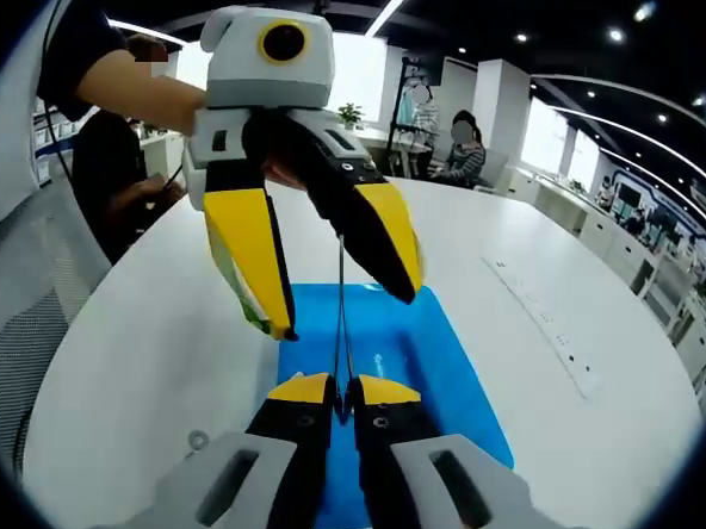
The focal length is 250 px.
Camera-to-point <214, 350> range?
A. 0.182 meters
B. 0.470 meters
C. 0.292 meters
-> A
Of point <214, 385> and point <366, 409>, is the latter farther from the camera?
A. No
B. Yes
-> A
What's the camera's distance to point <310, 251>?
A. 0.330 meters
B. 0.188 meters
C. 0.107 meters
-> A
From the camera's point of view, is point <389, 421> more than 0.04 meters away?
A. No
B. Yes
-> B
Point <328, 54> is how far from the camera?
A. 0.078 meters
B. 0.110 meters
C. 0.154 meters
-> B
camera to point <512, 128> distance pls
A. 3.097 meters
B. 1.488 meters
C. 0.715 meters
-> A
